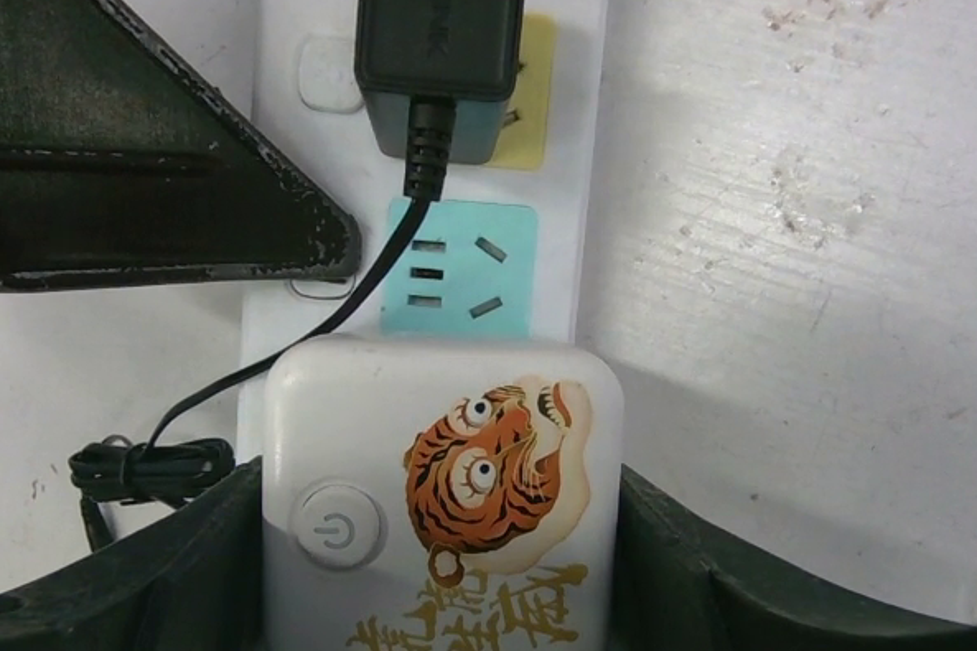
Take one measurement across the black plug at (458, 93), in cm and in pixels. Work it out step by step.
True size ≈ 2.6 cm
Edges: (364, 93), (511, 93)
Size in pixels = 511 - 364 = 147 px
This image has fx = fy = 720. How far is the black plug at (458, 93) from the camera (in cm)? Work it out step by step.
Distance = focal length × true size / size in pixels = 720 × 2.6 / 147 = 12.7 cm
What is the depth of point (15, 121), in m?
0.128
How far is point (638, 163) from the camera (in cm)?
18.3
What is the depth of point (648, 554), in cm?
10.1
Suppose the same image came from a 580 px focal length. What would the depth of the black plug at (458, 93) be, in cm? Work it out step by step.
Distance = focal length × true size / size in pixels = 580 × 2.6 / 147 = 10.3 cm
